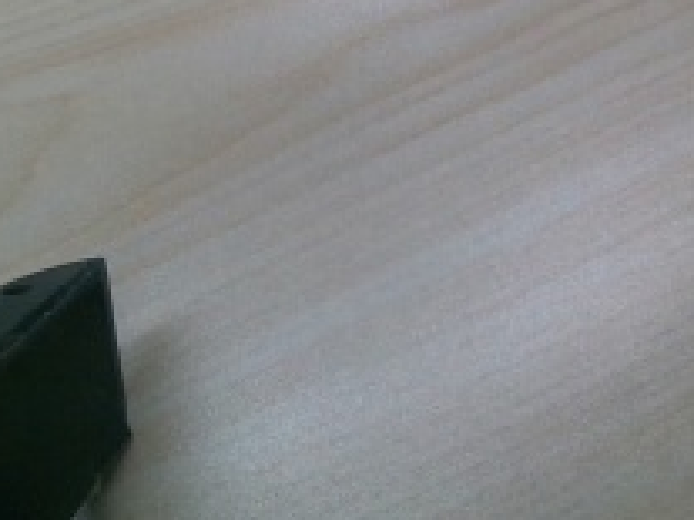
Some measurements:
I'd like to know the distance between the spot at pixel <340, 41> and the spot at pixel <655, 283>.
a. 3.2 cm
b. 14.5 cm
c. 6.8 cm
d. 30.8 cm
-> c.
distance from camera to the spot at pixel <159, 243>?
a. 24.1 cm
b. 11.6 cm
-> b.
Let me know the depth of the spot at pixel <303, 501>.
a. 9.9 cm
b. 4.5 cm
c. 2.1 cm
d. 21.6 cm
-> a.
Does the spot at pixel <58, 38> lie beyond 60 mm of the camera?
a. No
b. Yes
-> b.
